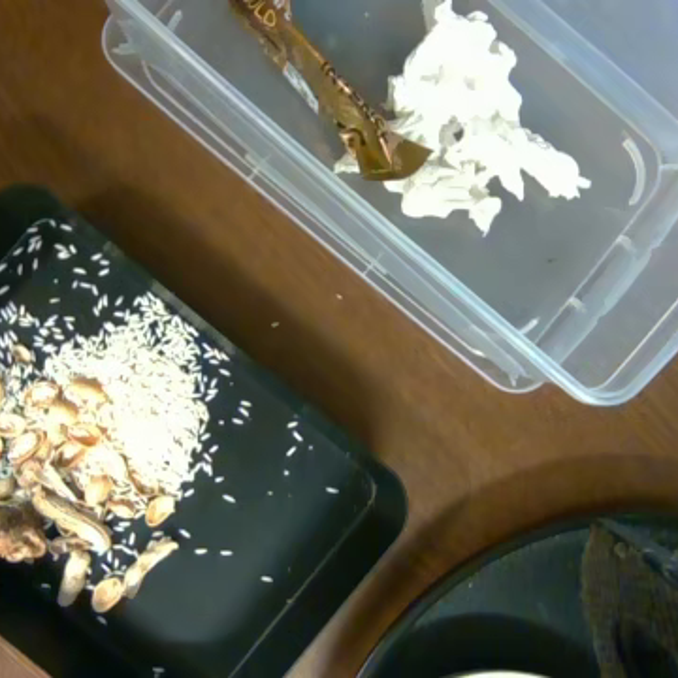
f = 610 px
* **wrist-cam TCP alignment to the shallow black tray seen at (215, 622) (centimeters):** left by 4.2, then down by 22.1
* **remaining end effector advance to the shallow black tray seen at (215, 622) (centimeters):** 16.8
